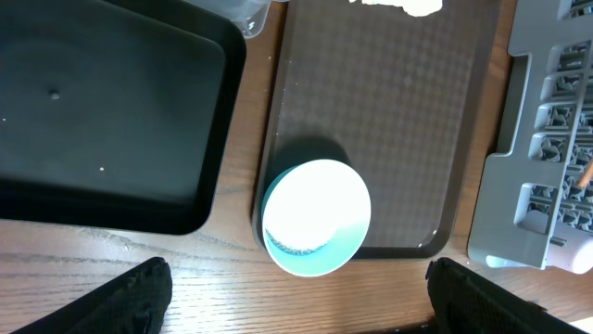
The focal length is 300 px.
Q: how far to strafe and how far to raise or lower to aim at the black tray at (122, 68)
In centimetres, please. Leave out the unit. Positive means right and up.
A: [-14.9, +3.6]
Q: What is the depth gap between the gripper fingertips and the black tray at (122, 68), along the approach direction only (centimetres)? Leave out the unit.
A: 19.3
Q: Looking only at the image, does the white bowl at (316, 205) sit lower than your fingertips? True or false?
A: False.
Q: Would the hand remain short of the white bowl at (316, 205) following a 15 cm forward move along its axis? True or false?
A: True.
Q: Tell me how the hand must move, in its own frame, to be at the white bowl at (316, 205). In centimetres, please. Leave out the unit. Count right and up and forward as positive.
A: [+2.0, -11.2, +21.0]
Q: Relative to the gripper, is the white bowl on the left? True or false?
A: False.
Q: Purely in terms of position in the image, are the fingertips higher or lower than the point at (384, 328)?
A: Higher.
